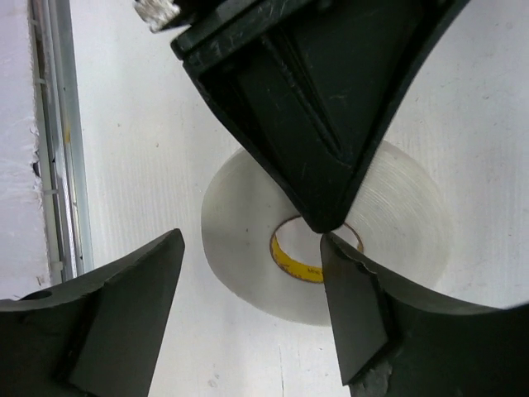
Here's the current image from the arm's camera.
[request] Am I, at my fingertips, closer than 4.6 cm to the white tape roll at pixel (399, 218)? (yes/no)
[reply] no
